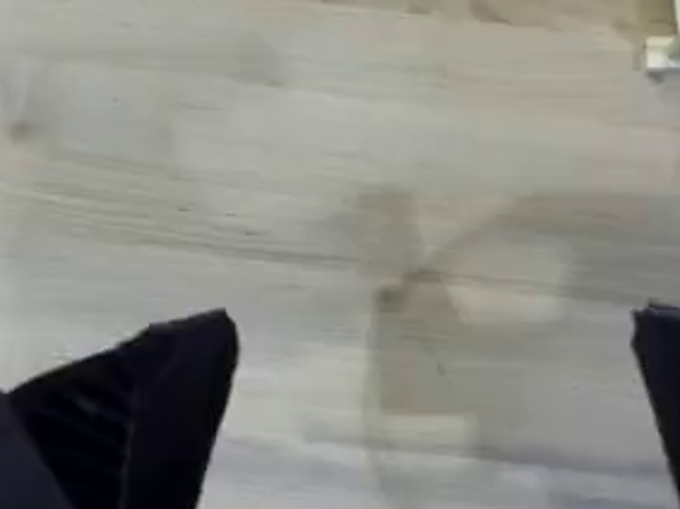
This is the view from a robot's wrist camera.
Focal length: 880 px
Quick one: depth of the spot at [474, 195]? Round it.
0.45 metres
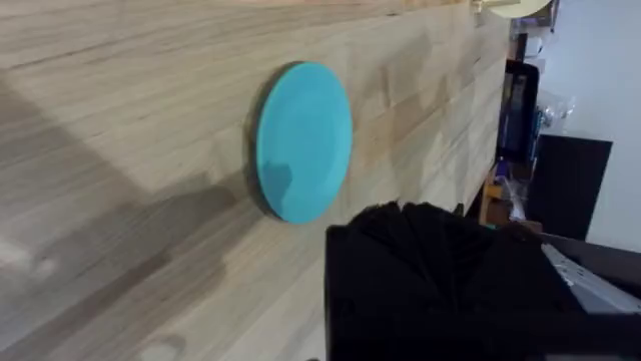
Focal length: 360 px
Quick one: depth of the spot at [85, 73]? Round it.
0.14 metres
